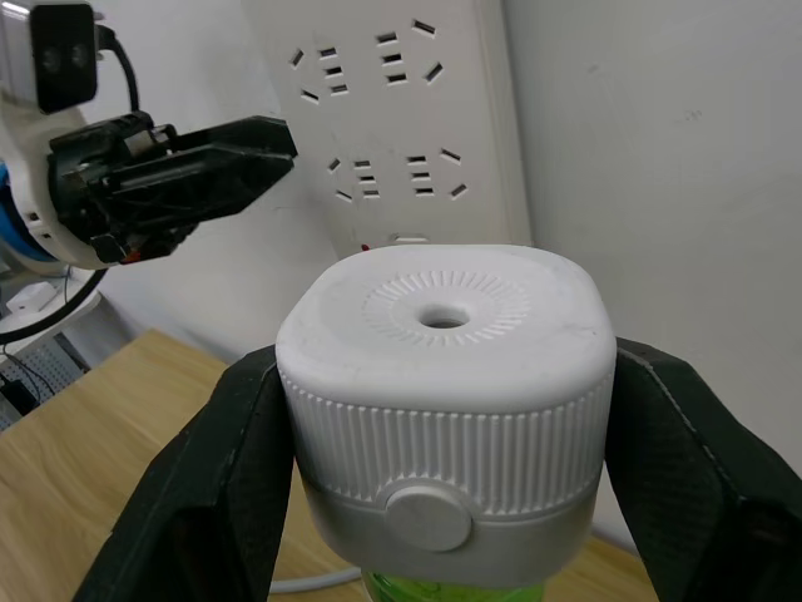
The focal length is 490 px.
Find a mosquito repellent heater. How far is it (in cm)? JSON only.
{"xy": [444, 375], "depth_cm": 6.9}
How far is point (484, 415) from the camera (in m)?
0.07
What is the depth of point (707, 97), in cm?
15.0
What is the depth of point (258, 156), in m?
0.18
